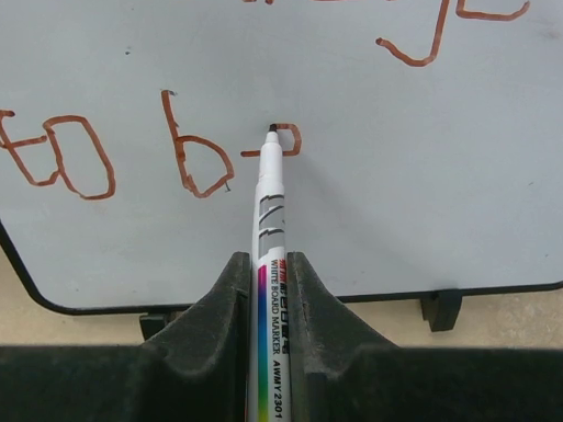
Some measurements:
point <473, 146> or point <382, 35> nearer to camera point <382, 35>
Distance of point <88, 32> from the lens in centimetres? 15.9cm
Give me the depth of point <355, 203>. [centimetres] 21.5cm
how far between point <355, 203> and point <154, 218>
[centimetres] 9.1cm
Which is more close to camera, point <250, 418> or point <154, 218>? point <250, 418>
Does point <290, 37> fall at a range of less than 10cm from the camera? no
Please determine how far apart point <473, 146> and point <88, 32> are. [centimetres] 15.4cm
